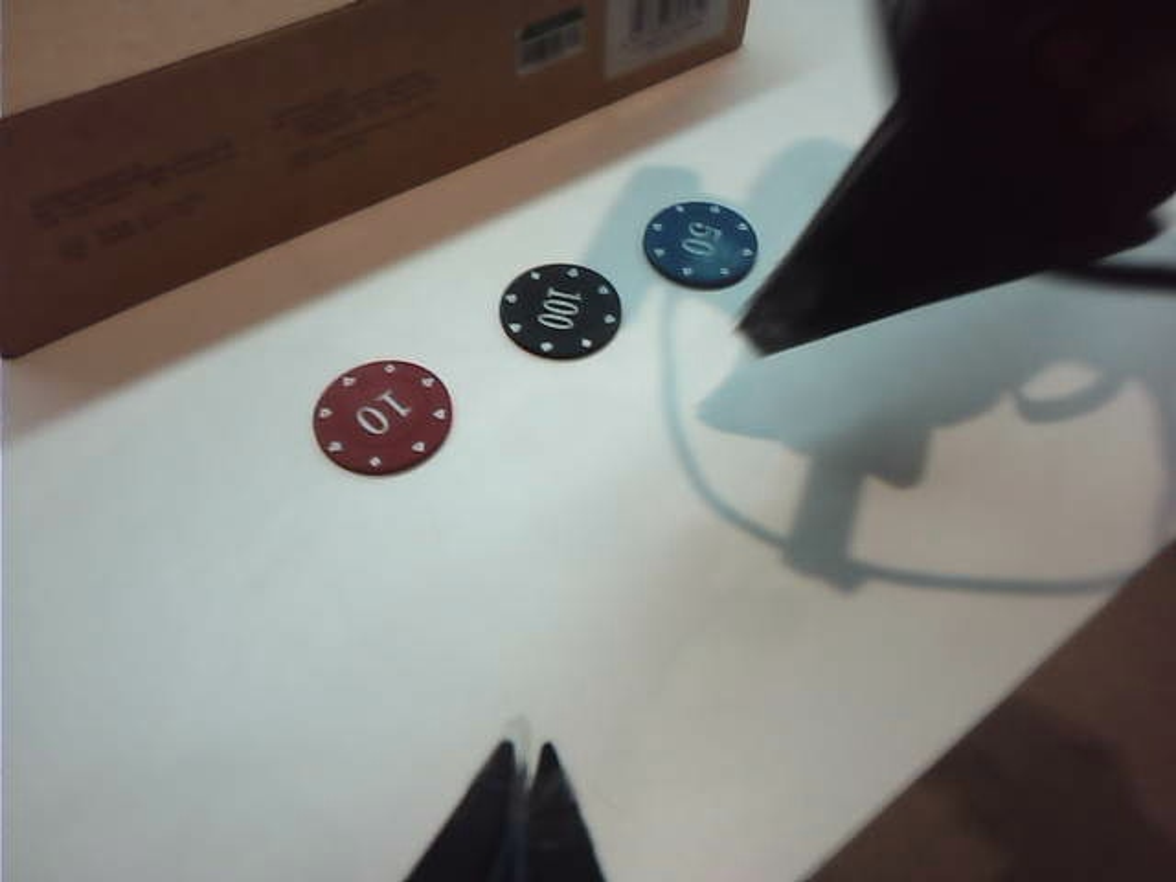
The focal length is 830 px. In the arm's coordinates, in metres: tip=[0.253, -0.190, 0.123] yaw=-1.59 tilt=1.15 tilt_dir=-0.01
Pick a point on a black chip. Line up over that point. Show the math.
Black chip: pixel (561, 309)
Going straight down, the gripper lands: below the image
Offset right in the image ≈ -0.007 m
Offset up in the image ≈ 0.166 m
Image right, in the arm's axes = (cos(yaw), sin(yaw)) = (cos(-1.59), sin(-1.59)) = (-0.019, -1.000)
Image up, in the arm's axes = (-sin(yaw), cos(yaw)) = (1.000, -0.019)
Move = offset right × image right + offset up × image up = -0.007 × (-0.019, -1.000) + 0.166 × (1.000, -0.019) = (0.166, 0.004) m
Target = tip + move = (0.253, -0.190) + (0.166, 0.004) = (0.419, -0.186) m
Distance to move = √(0.166² + 0.004²) = 0.166 m
Lined up to begin with (within 0.02 m)? 0.166 ≥ 0.02, so no
